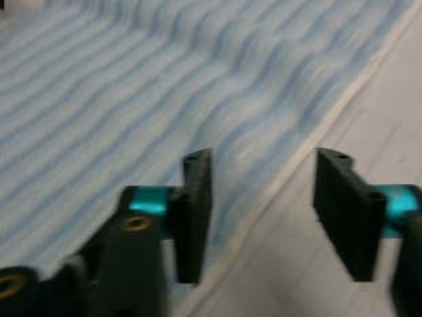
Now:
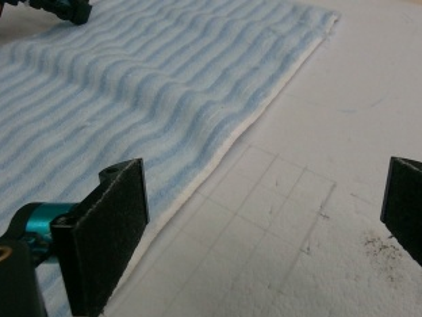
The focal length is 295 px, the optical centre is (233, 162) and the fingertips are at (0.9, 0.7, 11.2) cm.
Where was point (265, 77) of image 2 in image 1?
[371, 27]
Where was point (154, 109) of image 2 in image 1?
[240, 60]
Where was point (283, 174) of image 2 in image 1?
[409, 148]
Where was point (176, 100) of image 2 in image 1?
[269, 51]
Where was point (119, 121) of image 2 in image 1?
[199, 74]
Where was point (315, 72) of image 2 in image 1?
out of view
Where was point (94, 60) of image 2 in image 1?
[163, 1]
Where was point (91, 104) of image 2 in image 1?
[163, 54]
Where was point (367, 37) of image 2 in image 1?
out of view
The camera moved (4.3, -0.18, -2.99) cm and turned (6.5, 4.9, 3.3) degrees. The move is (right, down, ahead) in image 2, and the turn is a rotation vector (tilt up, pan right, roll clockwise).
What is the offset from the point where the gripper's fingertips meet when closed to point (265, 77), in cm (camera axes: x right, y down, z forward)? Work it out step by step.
Match in image 1: (371, 27)
Lens distortion: small
With the camera's turn undone = (371, 27) rotated by (-6.5, -4.9, -3.3) degrees = (330, 63)
Shift in x = 330 - 265 = 65 px
Pixels from centre = 330 - 233 = 97 px
Depth = (focal length × move right - pixels from centre × move ahead) / shift = (295 × 4.3 - 97 × (-2.99)) / 65 = (1268.5 - (-290.03)) / 65 = 1558.53 / 65 = 24.0 cm
Right of the camera = (x - centre x) × depth / focal length = (265 - 233) × 24.0 / 295 = 2.6 cm
Down from the camera = (y - centre y) × depth / focal length = (77 - 162) × 24.0 / 295 = -6.9 cm
Offset = (right, down, depth) - fingertips = (2.6, -6.9, 24.0) - (0.9, 0.7, 11.2) = (1.7, -7.6, 12.8) cm
Between the fingers? no
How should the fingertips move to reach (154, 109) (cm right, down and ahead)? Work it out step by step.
Match in image 1: (240, 60)
Lens distortion: small
With the camera's turn undone = (240, 60) rotated by (-6.5, -4.9, -3.3) degrees = (210, 96)
Shift in x = 210 - 154 = 56 px
Pixels from centre = 210 - 233 = -23 px
Depth = (focal length × move right - pixels from centre × move ahead) / shift = (295 × 4.3 - (-23) × (-2.99)) / 56 = (1268.5 - 68.77) / 56 = 1199.73 / 56 = 21.4 cm
Right of the camera = (x - centre x) × depth / focal length = (154 - 233) × 21.4 / 295 = -5.7 cm
Down from the camera = (y - centre y) × depth / focal length = (109 - 162) × 21.4 / 295 = -3.8 cm
Offset = (right, down, depth) - fingertips = (-5.7, -3.8, 21.4) - (0.9, 0.7, 11.2) = (-6.6, -4.5, 10.2) cm
Between the fingers? no
